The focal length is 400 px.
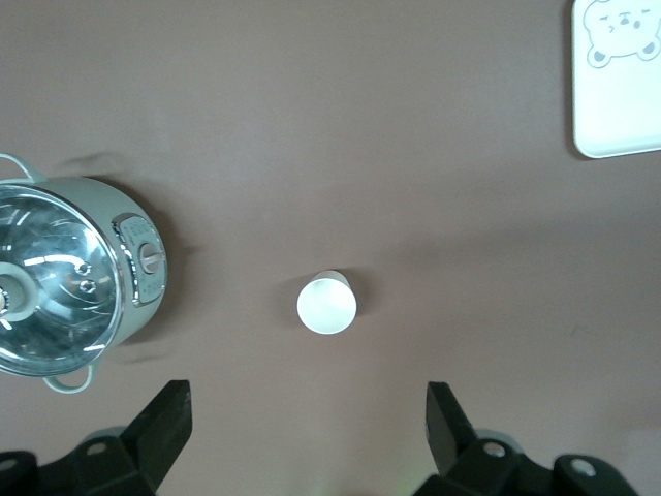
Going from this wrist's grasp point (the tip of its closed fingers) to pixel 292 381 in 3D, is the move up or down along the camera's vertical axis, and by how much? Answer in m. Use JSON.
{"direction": "down", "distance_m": 0.144}

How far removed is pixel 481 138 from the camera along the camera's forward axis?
55.2 centimetres

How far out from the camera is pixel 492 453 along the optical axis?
4.14 inches

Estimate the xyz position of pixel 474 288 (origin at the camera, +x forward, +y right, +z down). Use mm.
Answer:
(596, 210, 54)

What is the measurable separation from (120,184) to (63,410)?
39.9 centimetres

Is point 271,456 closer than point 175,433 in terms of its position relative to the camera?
No

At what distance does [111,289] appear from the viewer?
505mm

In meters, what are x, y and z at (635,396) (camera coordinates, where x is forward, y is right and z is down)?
(0.620, 0.472, 0.225)

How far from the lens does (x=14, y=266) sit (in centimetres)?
44.7

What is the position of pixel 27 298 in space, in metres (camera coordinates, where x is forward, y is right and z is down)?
(0.451, -0.348, 0.052)

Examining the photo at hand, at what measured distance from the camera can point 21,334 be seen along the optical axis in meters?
0.506

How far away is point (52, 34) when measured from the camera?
1.786 ft

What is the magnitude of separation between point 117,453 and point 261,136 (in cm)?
50.7

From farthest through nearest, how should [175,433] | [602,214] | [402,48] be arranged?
[602,214]
[402,48]
[175,433]

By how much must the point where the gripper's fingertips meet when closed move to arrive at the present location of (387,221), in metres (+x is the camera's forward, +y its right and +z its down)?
(0.416, 0.089, -0.107)

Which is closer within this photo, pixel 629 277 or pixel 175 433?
pixel 175 433

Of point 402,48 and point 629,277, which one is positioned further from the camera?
point 629,277

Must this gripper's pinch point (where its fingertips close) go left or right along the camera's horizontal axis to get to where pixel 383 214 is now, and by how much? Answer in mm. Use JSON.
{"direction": "right", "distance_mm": 82}

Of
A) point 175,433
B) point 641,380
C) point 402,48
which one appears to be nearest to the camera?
point 175,433

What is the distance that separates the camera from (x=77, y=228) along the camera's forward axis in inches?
20.10

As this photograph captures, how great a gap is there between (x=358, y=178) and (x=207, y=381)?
40.2cm

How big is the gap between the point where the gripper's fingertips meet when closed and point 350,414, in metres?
0.522

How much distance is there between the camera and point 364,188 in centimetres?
57.2

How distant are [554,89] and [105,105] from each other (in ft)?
2.034

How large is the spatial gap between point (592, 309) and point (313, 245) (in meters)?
0.428

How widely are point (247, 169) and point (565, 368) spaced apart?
56.9 cm

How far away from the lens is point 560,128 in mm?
545
